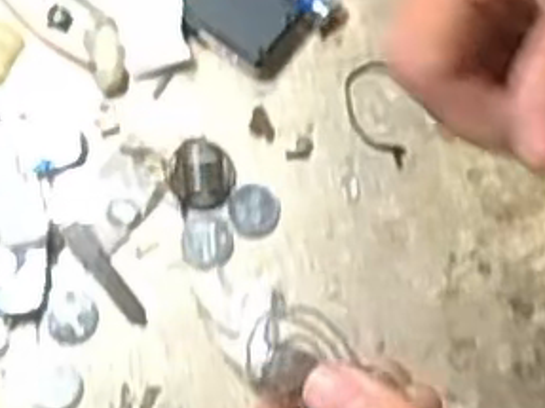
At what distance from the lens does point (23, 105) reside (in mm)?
440

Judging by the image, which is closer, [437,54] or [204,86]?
[437,54]

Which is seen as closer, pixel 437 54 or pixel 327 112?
pixel 437 54

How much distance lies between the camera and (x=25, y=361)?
0.42 meters

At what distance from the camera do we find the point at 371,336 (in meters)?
0.43

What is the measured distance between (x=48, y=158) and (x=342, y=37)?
12.2 cm

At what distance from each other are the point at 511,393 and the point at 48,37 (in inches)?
8.63

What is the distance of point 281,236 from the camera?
440mm

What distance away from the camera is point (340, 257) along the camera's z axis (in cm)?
44.0

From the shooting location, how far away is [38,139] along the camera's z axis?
43.7 centimetres

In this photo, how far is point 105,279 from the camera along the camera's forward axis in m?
0.43

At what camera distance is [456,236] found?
0.45 metres

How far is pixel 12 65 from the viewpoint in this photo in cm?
44.3

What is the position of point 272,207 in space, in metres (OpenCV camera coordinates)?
(0.000, 0.001, 0.442)

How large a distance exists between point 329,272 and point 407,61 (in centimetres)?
17.1

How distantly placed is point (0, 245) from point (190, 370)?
8.3 cm

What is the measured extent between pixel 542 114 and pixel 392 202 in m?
0.17

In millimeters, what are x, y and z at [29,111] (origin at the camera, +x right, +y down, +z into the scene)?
(-92, -35, 440)

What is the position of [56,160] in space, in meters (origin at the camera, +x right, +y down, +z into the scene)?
(-0.081, -0.016, 0.436)

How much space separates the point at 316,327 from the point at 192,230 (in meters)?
0.17

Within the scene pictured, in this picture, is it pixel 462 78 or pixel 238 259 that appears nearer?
pixel 462 78
